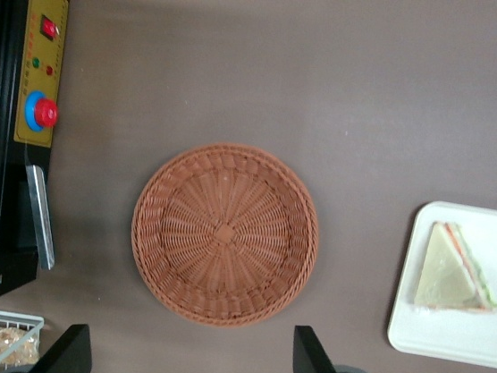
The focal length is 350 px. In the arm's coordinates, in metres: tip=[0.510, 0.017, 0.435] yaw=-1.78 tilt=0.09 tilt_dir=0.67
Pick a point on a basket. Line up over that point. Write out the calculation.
Basket: pixel (226, 234)
Spot straight below the gripper: (228, 222)
Error right in the picture ≈ -0.004 m
Error up in the picture ≈ -0.021 m
Picture right, in the arm's axes = (cos(yaw), sin(yaw)) = (cos(-1.78), sin(-1.78)) = (-0.208, -0.978)
Picture up, in the arm's axes = (-sin(yaw), cos(yaw)) = (0.978, -0.208)
Move = error right · picture right + error up · picture up = -0.004 · (-0.208, -0.978) + (-0.021) · (0.978, -0.208) = (-0.020, 0.008) m
New position = tip + move = (0.510, 0.017) + (-0.020, 0.008) = (0.490, 0.025) m
Distance to move = √((-0.020)² + 0.008²) = 0.022 m
Lined up to begin with (within 0.02 m)? 0.022 ≥ 0.02, so no
